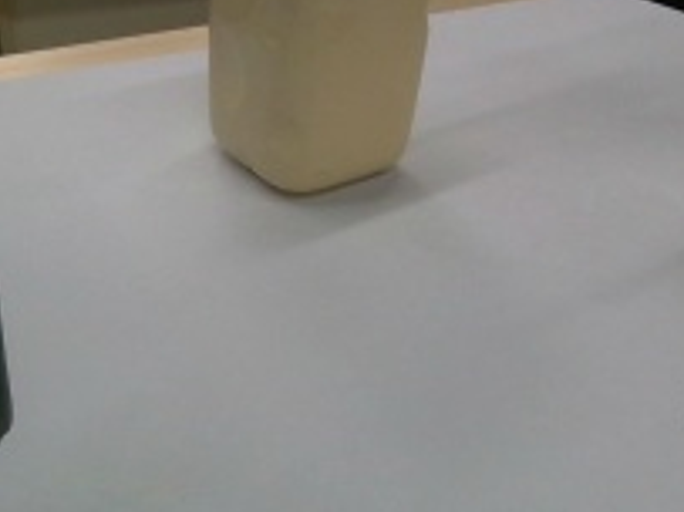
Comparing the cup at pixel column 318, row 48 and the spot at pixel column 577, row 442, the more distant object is the cup at pixel column 318, row 48.
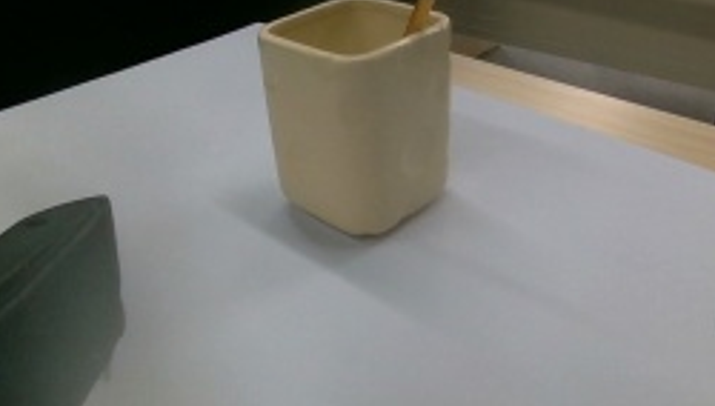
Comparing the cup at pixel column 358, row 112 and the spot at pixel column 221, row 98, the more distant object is the spot at pixel column 221, row 98.
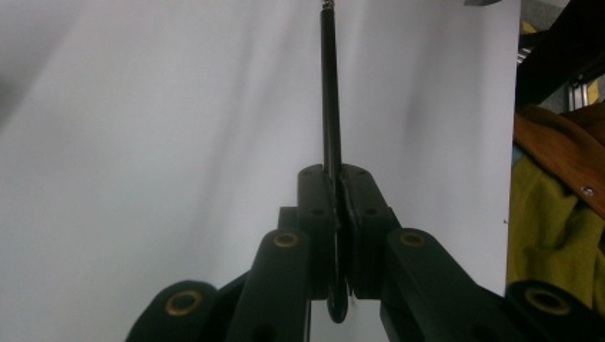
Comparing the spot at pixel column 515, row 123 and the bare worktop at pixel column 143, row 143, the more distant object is the spot at pixel column 515, row 123.
